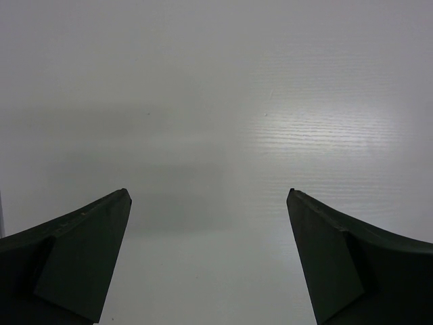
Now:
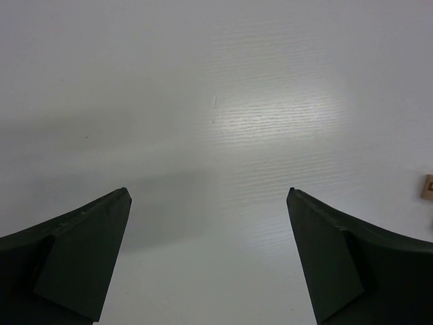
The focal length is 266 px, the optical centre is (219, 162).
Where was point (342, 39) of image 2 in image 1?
[414, 46]
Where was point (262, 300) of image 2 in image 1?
[289, 299]
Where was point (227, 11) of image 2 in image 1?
[296, 9]
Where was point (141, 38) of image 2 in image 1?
[211, 28]
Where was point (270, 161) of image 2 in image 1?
[318, 161]
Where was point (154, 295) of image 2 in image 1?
[186, 271]
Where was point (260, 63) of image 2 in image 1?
[321, 63]
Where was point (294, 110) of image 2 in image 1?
[351, 113]
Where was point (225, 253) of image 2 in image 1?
[259, 245]
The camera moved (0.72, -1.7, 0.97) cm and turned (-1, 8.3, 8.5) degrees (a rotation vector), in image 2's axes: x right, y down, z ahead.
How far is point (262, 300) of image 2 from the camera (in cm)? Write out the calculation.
In image 1: (289, 299)
Lens distortion: small
Corrected for the turn = (289, 299) rotated by (1, -8.3, -8.5) degrees = (267, 280)
Shift in y = 280 - 300 = -20 px
Pixels from centre = 280 - 162 = 118 px
Depth = (focal length * move down - pixels from centre * move ahead) / shift = (266 * (-1.7) - 118 * 0.97) / (-20) = (-452.2 - 114.46) / (-20) = -566.66 / (-20) = 28.3 cm
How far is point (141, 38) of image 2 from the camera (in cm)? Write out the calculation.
In image 1: (211, 28)
Lens distortion: small
Corrected for the turn = (211, 28) rotated by (1, -8.3, -8.5) degrees = (151, 25)
Shift in y = 25 - 38 = -13 px
Pixels from centre = 25 - 162 = -137 px
Depth = (focal length * move down - pixels from centre * move ahead) / shift = (266 * (-1.7) - (-137) * 0.97) / (-13) = (-452.2 - (-132.89)) / (-13) = -319.31 / (-13) = 24.6 cm
